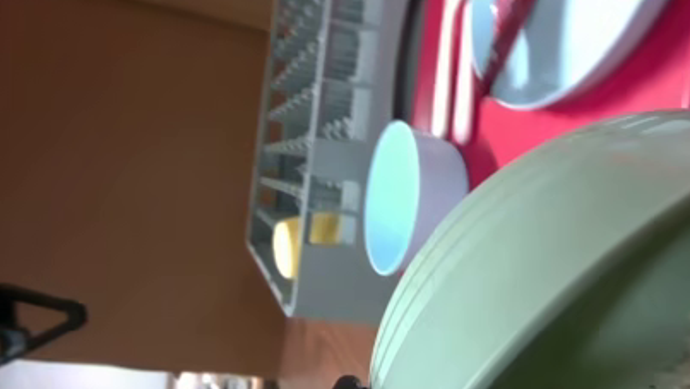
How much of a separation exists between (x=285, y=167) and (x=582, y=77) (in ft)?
2.365

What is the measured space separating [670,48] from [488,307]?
0.717 ft

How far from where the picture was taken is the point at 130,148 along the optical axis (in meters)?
1.056

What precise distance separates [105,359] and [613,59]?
1.058 metres

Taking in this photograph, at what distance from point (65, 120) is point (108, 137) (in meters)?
0.078

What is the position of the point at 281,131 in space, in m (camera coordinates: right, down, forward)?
(-0.106, -0.107, 0.954)

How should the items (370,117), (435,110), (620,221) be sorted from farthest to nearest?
(370,117) > (435,110) > (620,221)

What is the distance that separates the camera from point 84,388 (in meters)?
2.362

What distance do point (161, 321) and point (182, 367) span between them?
0.099 m

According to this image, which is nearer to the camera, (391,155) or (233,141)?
(391,155)

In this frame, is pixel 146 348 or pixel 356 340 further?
pixel 146 348

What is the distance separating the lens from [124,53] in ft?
3.449

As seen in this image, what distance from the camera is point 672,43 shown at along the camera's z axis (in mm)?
232

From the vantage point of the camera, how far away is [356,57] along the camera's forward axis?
49.9 cm

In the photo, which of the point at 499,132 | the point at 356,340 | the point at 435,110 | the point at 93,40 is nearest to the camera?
the point at 499,132

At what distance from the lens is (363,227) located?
0.501m

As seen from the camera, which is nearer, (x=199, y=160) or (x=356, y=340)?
(x=356, y=340)

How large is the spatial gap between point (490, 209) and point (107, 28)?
110.4cm

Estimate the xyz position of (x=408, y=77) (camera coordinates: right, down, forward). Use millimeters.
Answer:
(58, -105, 502)

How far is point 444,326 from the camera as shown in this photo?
0.076 m

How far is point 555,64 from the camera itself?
309 mm

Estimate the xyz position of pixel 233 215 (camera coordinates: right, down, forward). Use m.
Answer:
(-0.214, 0.040, 1.092)

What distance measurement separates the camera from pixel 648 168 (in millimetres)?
68
